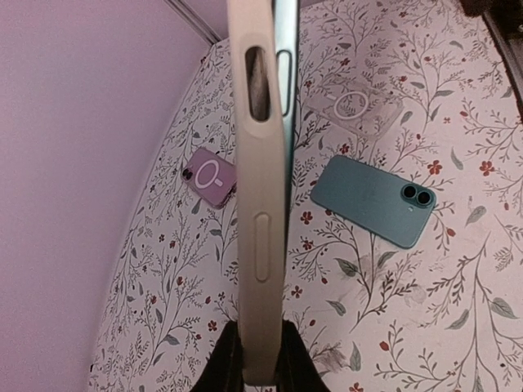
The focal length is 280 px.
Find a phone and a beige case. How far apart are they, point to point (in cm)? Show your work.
Phone: pixel (384, 203), depth ≈ 28.9 cm
Beige case: pixel (260, 149), depth ≈ 6.6 cm
Difference across the image ≈ 14.1 cm
Depth difference = 28.9 − 6.6 = 22.3 cm
Distance = √(difference across the image² + depth difference²) = √(14.1² + 22.3²) = 26.4 cm
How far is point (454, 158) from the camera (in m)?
0.26
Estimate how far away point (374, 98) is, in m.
0.36
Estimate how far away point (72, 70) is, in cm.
48.6
